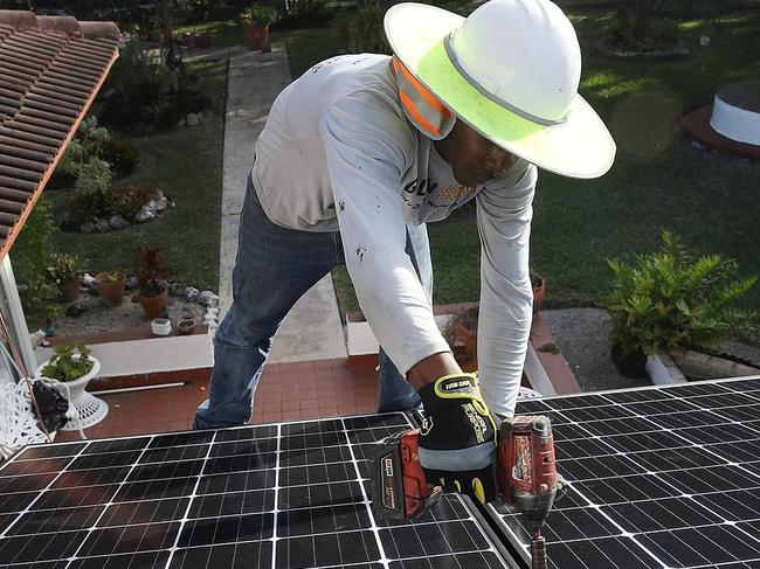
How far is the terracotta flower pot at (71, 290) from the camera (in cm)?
896.1
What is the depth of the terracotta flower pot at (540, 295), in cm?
771.9
